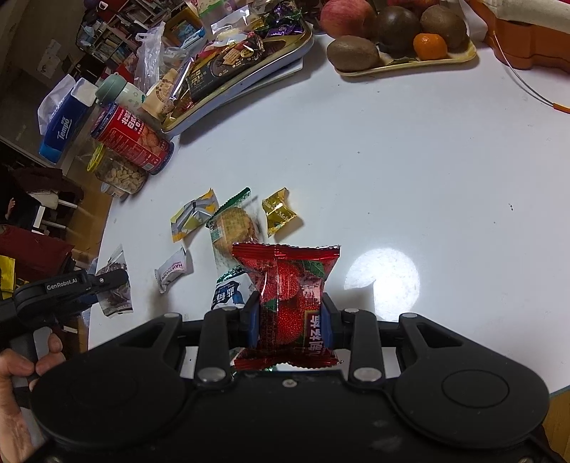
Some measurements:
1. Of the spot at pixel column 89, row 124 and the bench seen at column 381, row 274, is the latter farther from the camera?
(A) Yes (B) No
B
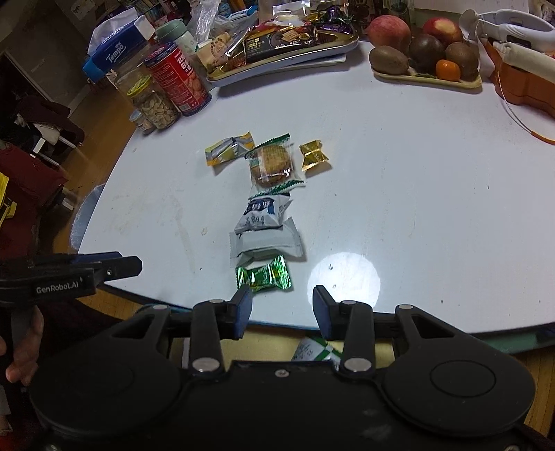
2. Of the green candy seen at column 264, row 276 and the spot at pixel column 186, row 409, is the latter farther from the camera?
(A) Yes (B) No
B
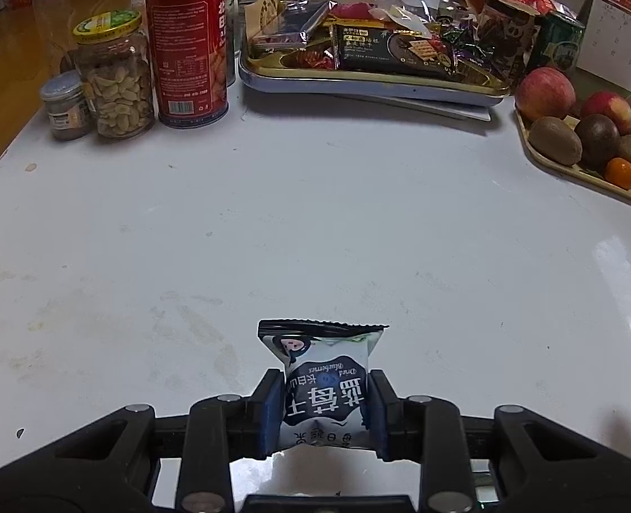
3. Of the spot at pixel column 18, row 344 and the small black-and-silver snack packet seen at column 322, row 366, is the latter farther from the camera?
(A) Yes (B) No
B
